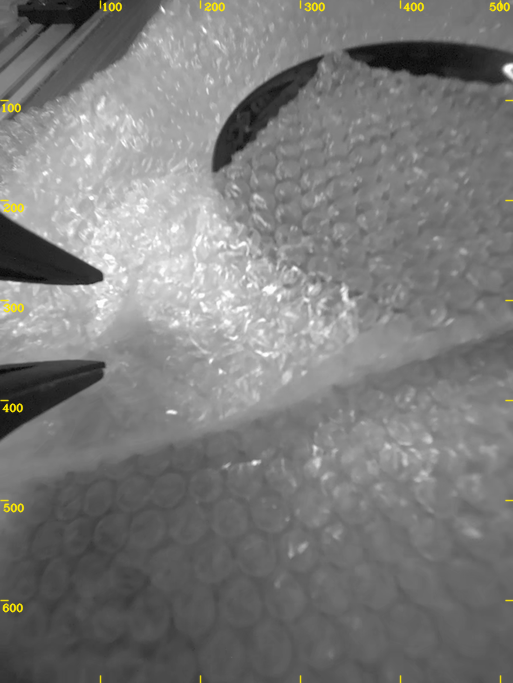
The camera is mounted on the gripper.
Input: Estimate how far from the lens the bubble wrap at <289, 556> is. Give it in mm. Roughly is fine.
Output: 76
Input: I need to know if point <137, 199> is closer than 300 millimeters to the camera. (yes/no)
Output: Yes
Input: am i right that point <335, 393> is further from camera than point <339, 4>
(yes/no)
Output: No
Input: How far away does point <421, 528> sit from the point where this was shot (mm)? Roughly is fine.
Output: 73
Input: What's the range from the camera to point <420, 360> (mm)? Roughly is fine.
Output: 86
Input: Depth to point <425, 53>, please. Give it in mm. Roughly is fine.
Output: 118
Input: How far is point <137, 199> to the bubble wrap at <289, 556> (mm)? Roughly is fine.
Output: 152
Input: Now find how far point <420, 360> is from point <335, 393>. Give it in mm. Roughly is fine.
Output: 25
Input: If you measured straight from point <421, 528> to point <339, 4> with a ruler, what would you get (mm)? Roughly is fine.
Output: 263
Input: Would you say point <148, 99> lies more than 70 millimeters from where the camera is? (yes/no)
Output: Yes
